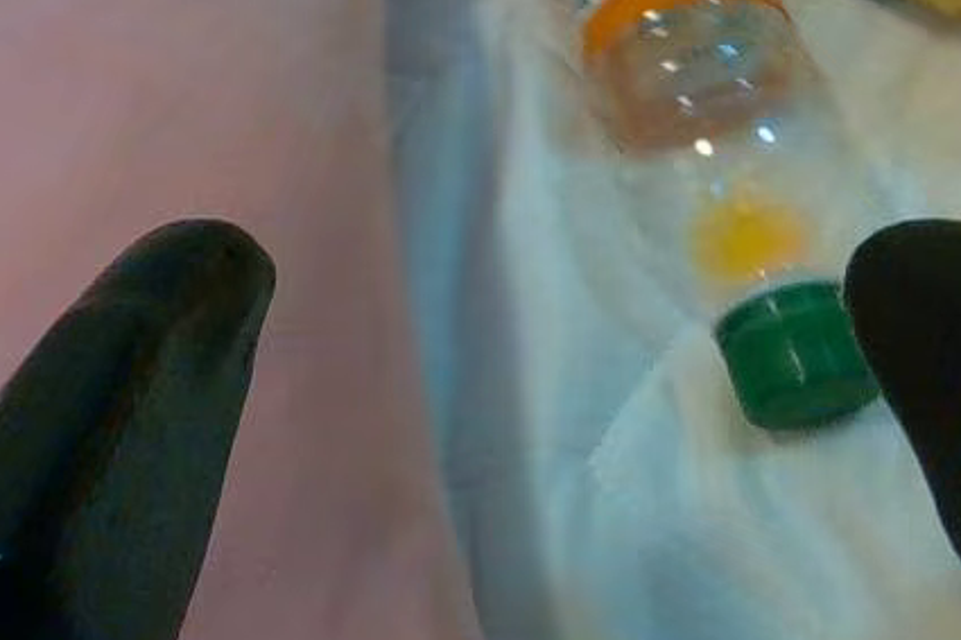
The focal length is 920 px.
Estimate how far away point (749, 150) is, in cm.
21.5
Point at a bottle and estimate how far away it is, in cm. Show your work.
Position in the image: (751, 200)
Endpoints: (618, 145), (806, 55)
Size in pixels = √((806 - 618)² + (145 - 55)²) = 208 px
True size ≈ 5.1 cm
Distance = focal length · true size / size in pixels = 920 · 5.1 / 208 = 22.6 cm
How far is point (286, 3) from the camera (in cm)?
20.0
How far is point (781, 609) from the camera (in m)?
0.17
